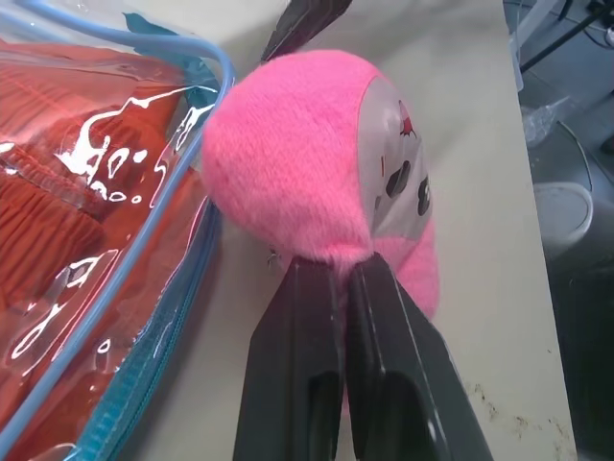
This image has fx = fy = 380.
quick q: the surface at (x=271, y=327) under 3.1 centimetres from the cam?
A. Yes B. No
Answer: B.
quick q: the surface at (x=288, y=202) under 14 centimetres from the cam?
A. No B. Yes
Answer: B.
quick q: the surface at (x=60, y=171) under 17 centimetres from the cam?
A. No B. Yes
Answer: B.
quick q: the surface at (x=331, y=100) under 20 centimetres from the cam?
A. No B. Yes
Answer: B.
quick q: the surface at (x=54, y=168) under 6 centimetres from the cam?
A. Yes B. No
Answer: B.
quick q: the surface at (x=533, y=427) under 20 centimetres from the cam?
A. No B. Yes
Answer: B.
